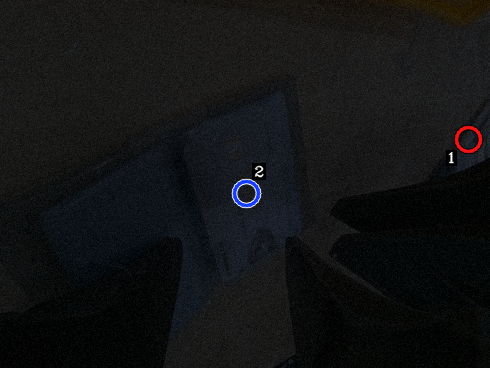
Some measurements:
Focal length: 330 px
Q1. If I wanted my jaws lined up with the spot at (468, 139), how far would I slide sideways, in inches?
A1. That's 10 inches to the right.

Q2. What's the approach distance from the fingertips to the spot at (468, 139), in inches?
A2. 8 inches from the fingertips.

